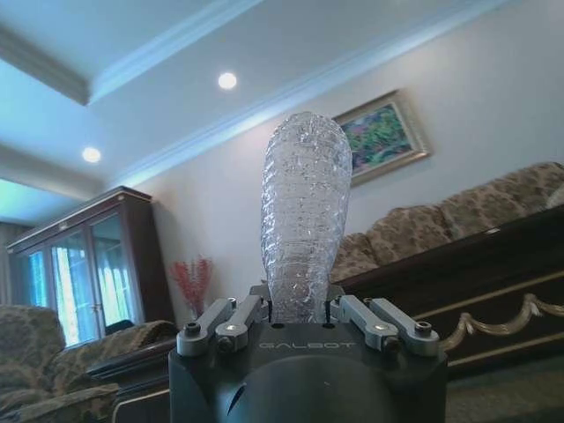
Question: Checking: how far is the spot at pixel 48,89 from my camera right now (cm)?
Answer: Close to 249.7 cm.

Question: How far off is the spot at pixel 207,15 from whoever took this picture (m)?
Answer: The spot at pixel 207,15 sits about 2.422 m away.

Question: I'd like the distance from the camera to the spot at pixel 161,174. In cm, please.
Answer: That's 361.7 cm.

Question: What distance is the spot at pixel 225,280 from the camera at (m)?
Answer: The spot at pixel 225,280 sits about 3.110 m away.

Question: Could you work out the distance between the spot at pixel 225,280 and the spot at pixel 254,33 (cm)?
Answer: They're about 204.8 cm apart.

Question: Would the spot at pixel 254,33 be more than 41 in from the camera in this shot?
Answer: yes

